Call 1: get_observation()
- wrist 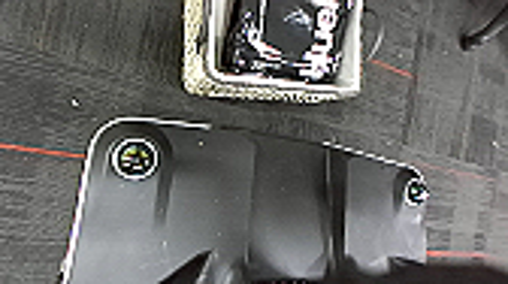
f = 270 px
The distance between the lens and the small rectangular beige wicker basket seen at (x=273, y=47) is 22.7 inches.
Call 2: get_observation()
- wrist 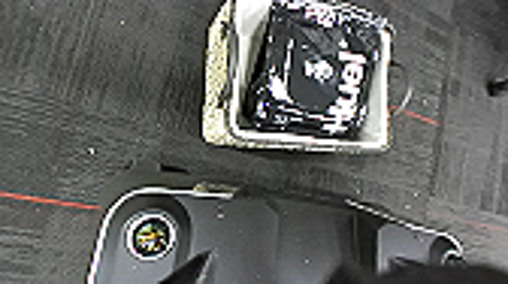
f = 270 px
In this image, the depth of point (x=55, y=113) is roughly 20.5 inches.
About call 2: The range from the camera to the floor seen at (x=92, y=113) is 21.4 inches.
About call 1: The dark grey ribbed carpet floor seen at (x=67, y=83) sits 21.5 inches from the camera.
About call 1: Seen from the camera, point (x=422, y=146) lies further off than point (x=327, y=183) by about 18.4 inches.
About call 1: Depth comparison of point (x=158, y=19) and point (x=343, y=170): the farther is point (x=158, y=19).
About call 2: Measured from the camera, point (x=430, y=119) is 36.0 inches away.
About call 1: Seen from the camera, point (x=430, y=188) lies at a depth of 40.6 inches.
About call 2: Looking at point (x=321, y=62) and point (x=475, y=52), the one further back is point (x=475, y=52).
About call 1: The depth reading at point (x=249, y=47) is 22.0 inches.
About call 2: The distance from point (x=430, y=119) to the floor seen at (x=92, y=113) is 39.4 inches.
